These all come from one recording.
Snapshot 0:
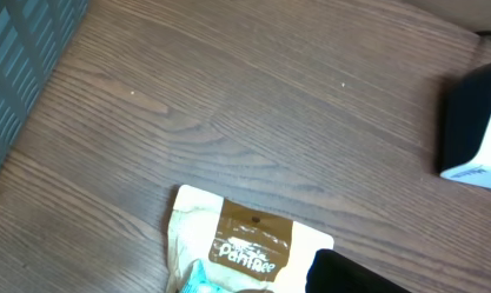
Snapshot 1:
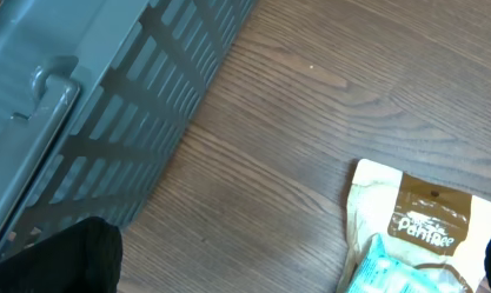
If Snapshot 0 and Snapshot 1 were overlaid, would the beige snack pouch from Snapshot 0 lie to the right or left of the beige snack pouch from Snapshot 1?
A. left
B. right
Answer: A
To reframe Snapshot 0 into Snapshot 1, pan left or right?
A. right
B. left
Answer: B
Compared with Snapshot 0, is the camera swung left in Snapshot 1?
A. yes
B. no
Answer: A
